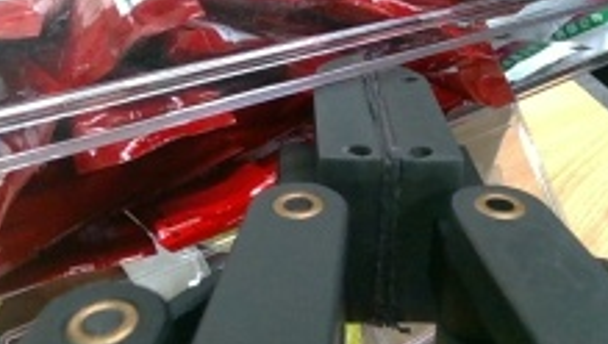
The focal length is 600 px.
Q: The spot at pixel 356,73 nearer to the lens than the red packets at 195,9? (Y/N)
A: N
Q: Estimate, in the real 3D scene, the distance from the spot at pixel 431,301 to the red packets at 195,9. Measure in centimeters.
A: 5.7
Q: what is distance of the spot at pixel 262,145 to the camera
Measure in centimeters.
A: 10.7
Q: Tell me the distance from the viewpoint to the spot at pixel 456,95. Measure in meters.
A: 0.159
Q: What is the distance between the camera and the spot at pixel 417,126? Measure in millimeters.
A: 97
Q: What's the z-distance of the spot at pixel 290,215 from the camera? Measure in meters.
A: 0.076
